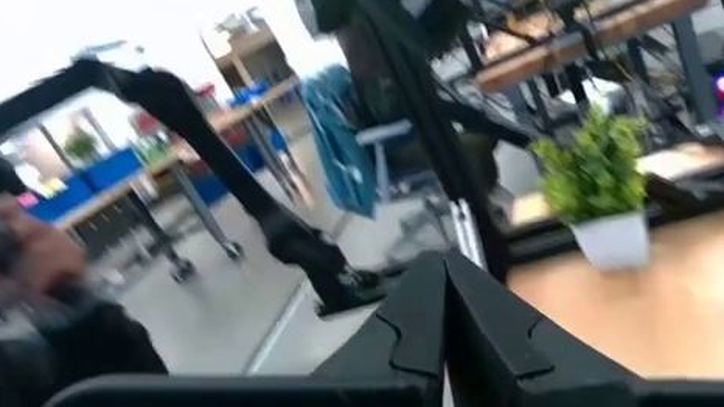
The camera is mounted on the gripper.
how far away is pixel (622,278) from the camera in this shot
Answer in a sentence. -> In this image, the depth of pixel (622,278) is roughly 49.7 centimeters.
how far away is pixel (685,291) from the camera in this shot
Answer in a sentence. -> In this image, the depth of pixel (685,291) is roughly 44.0 centimeters.
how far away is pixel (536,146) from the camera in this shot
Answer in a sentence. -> In this image, the depth of pixel (536,146) is roughly 50.9 centimeters.
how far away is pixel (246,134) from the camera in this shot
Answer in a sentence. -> In this image, the depth of pixel (246,134) is roughly 492.7 centimeters.
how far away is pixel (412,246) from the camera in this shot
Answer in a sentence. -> In this image, the depth of pixel (412,246) is roughly 276.2 centimeters.
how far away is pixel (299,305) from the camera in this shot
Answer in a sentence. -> In this image, the depth of pixel (299,305) is roughly 286.4 centimeters.
